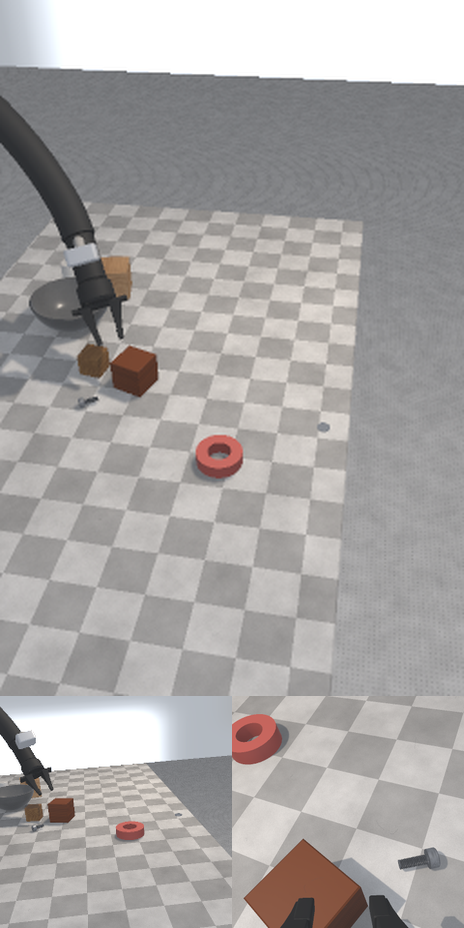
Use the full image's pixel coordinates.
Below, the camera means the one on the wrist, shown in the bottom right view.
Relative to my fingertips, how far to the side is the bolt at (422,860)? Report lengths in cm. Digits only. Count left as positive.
-6.1
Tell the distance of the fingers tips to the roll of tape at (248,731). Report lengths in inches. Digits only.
10.3
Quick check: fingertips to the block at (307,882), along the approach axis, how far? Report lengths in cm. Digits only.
3.5
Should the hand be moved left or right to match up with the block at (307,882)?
left
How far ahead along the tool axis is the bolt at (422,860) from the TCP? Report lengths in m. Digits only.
0.070
